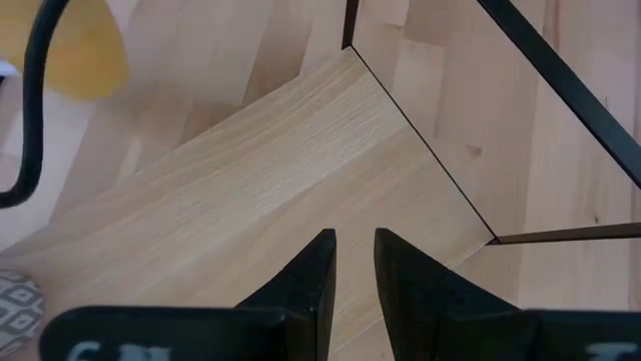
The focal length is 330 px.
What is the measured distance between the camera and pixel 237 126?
0.273 m

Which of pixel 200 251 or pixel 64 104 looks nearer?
pixel 200 251

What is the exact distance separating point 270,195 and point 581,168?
0.299m

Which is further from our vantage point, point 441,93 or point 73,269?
point 441,93

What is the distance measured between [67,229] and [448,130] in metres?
0.346

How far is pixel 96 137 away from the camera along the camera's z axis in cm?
32.1

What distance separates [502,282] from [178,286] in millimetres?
275

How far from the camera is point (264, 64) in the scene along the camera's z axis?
0.341m

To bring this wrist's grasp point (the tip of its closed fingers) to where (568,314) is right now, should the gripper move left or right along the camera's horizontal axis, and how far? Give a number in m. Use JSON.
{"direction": "right", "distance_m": 0.017}

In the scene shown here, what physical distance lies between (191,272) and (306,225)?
0.095m

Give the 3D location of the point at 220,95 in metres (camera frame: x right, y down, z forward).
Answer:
(-0.106, -0.091, 0.334)

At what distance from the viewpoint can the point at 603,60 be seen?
336mm

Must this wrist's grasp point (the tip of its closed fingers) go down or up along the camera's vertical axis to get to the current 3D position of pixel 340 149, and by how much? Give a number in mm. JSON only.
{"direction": "up", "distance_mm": 47}

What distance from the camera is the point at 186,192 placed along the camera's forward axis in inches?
10.28

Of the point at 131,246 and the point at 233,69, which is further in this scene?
the point at 233,69

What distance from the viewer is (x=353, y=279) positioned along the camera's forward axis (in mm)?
246

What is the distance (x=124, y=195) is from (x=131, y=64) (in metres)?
0.163

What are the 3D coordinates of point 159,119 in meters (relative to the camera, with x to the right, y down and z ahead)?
(-0.166, -0.065, 0.327)

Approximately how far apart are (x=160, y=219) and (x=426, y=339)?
9.57 inches

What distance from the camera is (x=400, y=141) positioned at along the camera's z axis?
274mm

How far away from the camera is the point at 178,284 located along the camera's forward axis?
24.5 centimetres

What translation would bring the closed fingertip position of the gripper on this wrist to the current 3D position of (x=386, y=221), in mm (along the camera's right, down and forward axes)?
(39, 10, 147)

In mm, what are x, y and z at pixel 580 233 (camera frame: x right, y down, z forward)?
(137, 26, 170)

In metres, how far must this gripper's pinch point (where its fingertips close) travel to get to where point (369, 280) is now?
0.150

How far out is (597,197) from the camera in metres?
0.307
